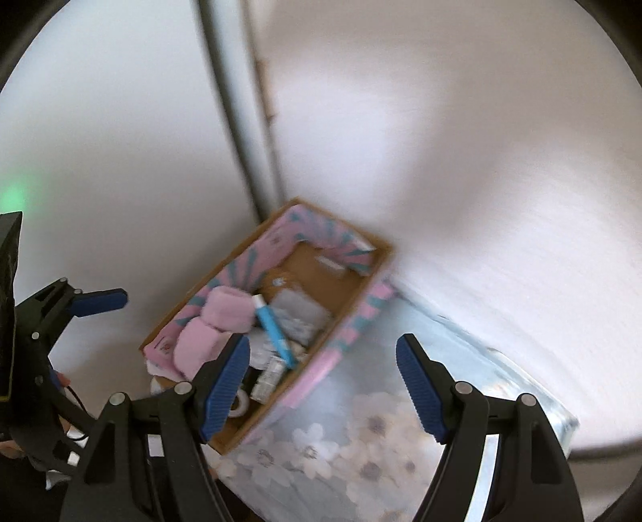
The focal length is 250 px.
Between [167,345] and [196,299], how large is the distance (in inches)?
2.93

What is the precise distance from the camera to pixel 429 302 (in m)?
0.32

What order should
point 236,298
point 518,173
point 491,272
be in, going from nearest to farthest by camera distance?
point 518,173 → point 491,272 → point 236,298

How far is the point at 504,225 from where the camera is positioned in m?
0.17

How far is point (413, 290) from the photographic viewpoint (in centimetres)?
32.5

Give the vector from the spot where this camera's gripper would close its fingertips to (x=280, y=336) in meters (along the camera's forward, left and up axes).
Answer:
(0.153, 0.049, -0.042)

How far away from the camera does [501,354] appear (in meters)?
0.29

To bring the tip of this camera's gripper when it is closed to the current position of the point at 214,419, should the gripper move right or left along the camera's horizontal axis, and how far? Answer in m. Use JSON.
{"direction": "left", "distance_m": 0.037}

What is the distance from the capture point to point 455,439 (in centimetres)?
4.9

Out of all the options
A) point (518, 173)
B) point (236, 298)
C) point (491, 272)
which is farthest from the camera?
point (236, 298)

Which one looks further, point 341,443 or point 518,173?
point 341,443

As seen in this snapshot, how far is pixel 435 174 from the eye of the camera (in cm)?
18.3

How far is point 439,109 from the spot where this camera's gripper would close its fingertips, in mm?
176

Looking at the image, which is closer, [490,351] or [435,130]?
[435,130]

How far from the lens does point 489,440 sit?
0.744ft

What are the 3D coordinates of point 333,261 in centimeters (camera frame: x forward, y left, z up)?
(37.7, -1.9, 1.3)

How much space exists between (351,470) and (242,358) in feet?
0.90

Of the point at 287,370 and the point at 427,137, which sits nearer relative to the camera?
the point at 427,137

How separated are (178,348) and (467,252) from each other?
349 millimetres

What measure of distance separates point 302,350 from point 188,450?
252 mm

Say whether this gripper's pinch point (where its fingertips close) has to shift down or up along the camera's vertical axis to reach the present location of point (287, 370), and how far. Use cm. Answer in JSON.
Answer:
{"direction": "down", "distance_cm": 8.3}

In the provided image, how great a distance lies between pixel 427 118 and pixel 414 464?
38.7 centimetres

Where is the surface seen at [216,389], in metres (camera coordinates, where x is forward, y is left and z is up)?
(0.072, 0.036, -0.041)

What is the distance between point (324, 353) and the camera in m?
0.26

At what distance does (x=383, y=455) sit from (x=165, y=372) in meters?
0.29

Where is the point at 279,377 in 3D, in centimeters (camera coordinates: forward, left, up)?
(26.6, 4.8, -12.5)

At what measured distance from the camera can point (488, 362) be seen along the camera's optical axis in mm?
298
